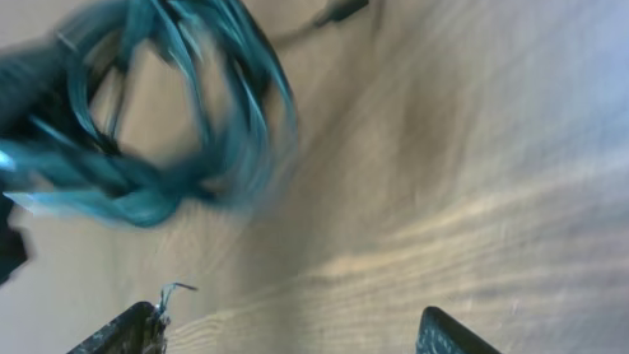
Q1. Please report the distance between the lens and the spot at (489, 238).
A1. 18.4 centimetres

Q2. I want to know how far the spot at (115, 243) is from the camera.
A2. 84.4 centimetres

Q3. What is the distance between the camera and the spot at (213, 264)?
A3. 43.4 centimetres

